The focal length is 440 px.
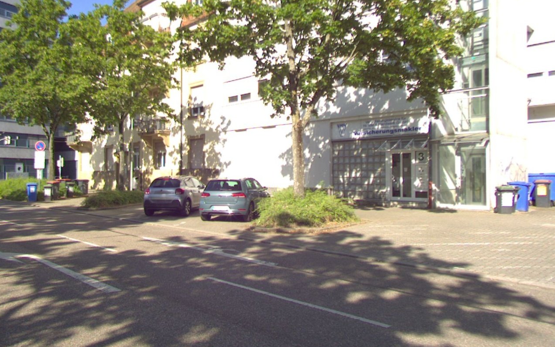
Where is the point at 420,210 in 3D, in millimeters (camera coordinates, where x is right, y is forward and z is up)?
(5425, 17514, -1368)

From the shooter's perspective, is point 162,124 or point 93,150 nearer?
point 162,124

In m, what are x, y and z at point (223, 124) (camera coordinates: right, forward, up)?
(-3.27, 26.17, 2.86)

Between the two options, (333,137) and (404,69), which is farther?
(333,137)

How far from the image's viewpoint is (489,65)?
18.7 meters

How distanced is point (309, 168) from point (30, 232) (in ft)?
44.9

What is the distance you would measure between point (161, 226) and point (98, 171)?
87.2ft

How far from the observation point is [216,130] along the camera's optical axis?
87.4 ft

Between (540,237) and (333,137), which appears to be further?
(333,137)

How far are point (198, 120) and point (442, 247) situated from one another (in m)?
20.2

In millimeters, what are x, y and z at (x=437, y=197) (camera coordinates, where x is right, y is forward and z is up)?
(6151, 17788, -911)

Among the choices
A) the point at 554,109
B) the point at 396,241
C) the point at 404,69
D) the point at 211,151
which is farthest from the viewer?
the point at 211,151

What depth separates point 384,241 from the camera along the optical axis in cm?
1084

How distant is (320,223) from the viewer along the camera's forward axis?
41.4 ft

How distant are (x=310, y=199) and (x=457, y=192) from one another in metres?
6.93

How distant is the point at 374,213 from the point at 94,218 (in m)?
10.6

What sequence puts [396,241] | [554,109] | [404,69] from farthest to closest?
[554,109], [404,69], [396,241]

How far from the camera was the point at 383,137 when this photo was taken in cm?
1952

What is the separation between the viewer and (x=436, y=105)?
14993mm

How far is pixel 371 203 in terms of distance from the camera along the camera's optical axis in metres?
19.5

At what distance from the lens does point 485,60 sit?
61.3 ft

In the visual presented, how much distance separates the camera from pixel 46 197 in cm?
2407

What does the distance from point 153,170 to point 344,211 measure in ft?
67.5
